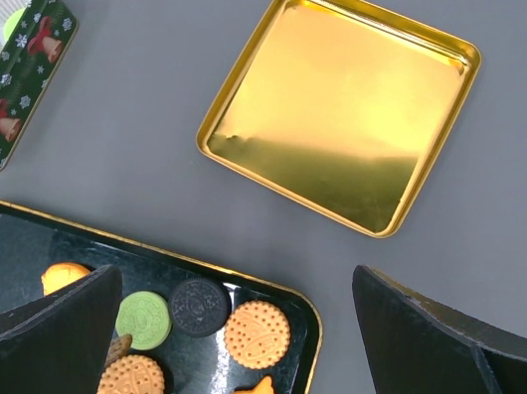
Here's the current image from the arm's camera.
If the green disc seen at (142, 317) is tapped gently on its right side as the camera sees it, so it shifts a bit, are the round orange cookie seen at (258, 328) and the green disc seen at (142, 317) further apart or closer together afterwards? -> Further apart
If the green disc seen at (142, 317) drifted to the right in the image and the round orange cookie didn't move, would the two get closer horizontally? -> Yes
